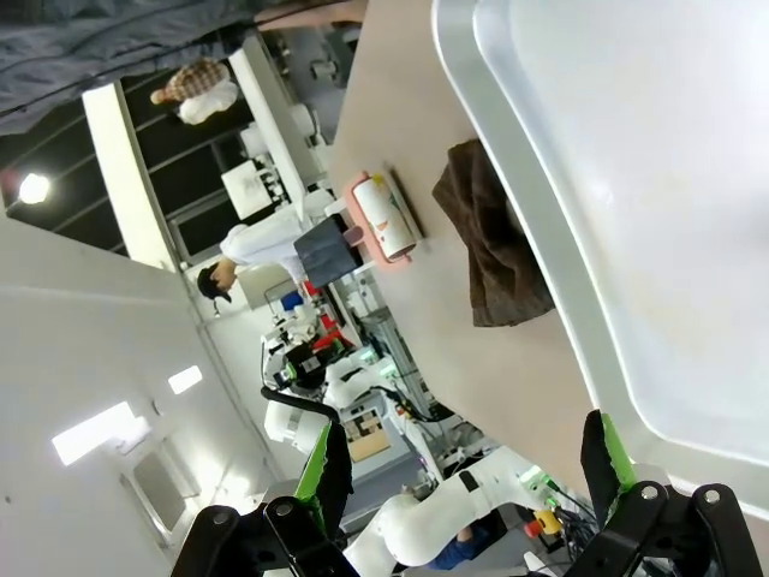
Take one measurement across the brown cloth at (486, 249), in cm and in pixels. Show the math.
Physical size ≈ 15.6 cm
Edge pixels: (448, 160), (518, 324)
Size in pixels = sqrt((518 - 448)^2 + (324 - 160)^2) = 178 px
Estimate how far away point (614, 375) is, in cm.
27.9
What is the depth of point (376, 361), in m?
2.56
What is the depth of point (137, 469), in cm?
247.0
